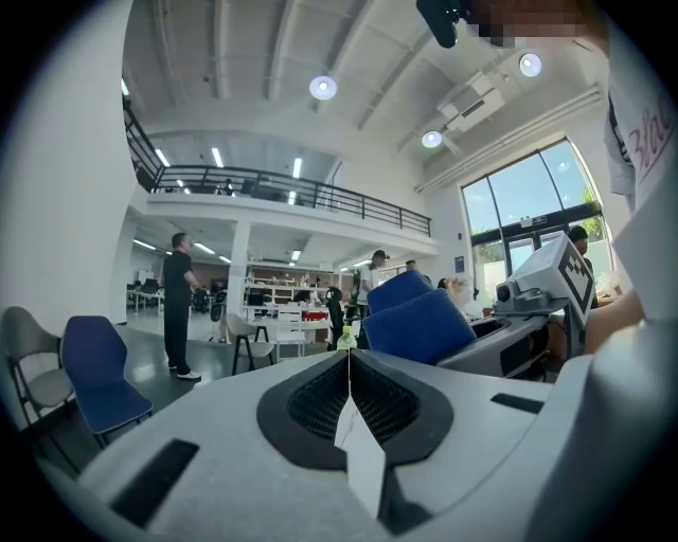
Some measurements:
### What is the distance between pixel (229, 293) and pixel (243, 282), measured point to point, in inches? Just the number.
12.6

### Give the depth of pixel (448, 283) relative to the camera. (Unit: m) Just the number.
3.789

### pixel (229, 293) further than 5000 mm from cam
No.

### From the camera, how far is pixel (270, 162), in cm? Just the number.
493.2

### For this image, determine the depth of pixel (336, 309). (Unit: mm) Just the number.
1682

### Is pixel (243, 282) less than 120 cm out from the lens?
No.

